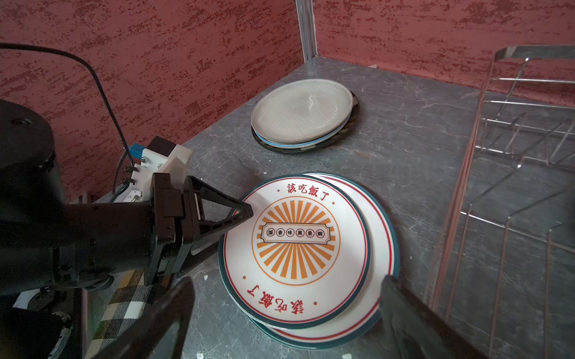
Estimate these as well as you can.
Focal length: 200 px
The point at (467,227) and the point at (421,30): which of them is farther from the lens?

The point at (421,30)

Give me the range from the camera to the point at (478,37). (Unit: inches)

About 14.3 in

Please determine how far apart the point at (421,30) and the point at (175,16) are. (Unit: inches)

About 20.8 in

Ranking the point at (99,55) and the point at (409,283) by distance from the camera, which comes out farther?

The point at (99,55)

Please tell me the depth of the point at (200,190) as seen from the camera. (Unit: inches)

About 8.2 in

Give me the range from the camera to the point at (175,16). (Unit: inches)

About 17.2 in

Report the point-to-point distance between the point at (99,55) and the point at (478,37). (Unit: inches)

About 28.0 in

